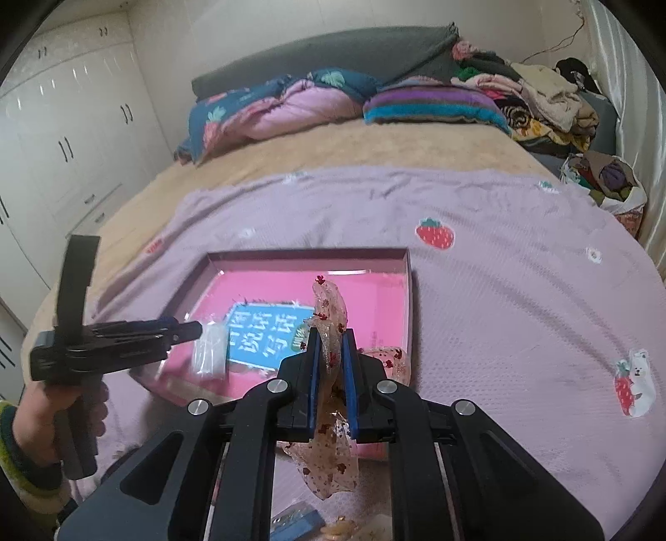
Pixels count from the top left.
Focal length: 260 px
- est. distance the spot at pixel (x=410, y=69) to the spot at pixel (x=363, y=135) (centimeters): 112.5
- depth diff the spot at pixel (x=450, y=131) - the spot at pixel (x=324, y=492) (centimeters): 62.6
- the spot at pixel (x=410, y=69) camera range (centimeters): 128.3
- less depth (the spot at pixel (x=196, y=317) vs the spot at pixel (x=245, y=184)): spot at pixel (x=196, y=317)
